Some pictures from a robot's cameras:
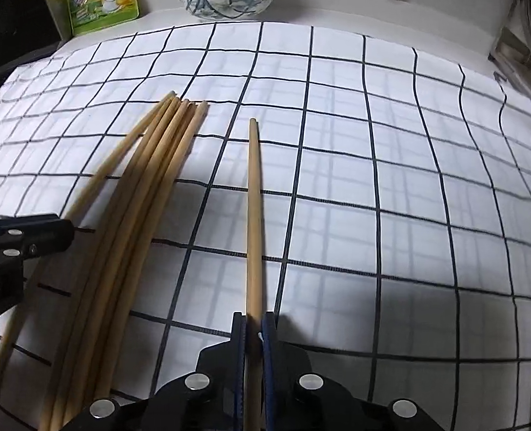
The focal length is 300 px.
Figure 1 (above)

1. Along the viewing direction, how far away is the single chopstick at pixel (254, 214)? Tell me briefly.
Estimated at 15.2 centimetres.
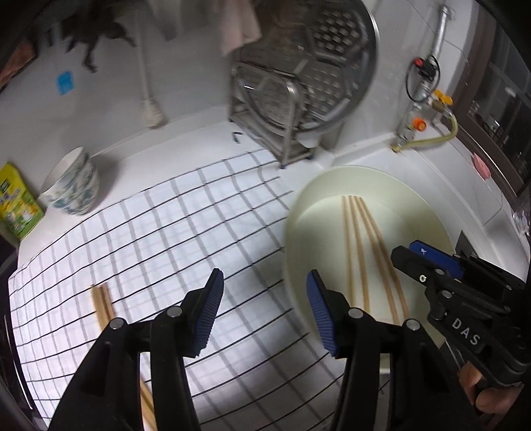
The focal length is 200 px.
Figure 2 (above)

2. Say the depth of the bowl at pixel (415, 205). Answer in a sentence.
I'd estimate 27.9 centimetres.
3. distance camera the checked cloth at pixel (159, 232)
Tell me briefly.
Maybe 27.6 centimetres.
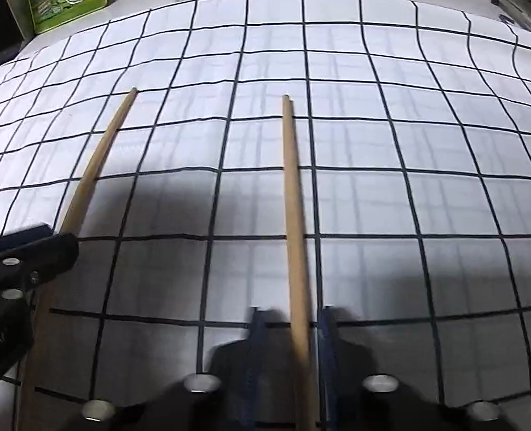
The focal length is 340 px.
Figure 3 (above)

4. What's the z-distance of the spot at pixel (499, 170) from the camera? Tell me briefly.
Maybe 15.7 centimetres.
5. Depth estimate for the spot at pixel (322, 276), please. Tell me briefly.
Estimated at 13.3 centimetres.
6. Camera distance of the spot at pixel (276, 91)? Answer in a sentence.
That's 20.0 centimetres.
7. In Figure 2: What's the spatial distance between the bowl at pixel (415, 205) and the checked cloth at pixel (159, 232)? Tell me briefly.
~41.8 centimetres
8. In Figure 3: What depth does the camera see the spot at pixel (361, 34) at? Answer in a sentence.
The spot at pixel (361, 34) sits about 23.4 centimetres away.
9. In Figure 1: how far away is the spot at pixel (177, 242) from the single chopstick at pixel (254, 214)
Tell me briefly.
Looks like 4.1 centimetres.
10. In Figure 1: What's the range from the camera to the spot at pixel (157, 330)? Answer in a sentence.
Its depth is about 12.1 centimetres.
